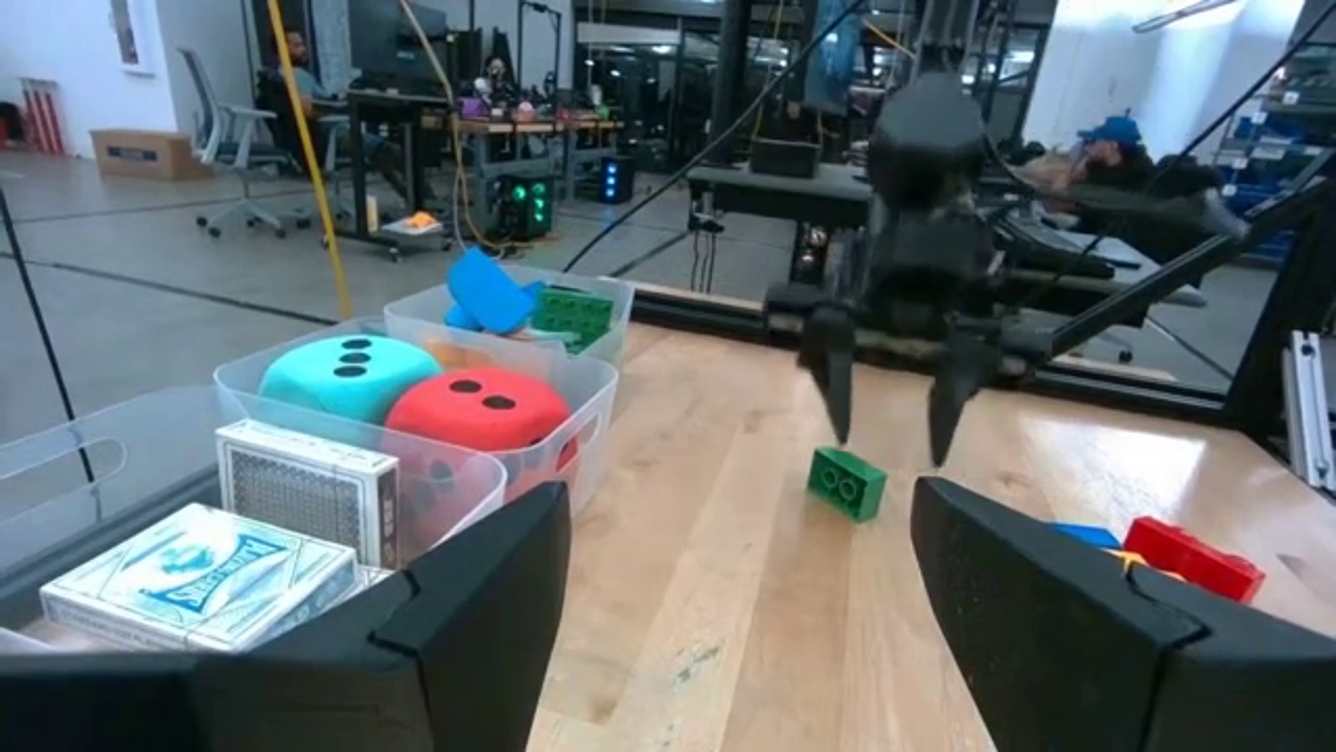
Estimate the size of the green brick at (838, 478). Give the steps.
Actual size ≈ 5.3 cm
Edges: (813, 463), (880, 502)
Apparent size = √((880 - 813)² + (502 - 463)²) = 78 px
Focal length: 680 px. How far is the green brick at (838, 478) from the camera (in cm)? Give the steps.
Distance = focal length · actual size / apparent size = 680 · 5.3 / 78 = 46.2 cm
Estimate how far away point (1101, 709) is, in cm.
6.6
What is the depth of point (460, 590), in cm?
6.9
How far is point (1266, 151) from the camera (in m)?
3.030
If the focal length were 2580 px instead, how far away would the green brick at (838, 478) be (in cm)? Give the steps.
Distance = focal length · actual size / apparent size = 2580 · 5.3 / 78 = 175.3 cm
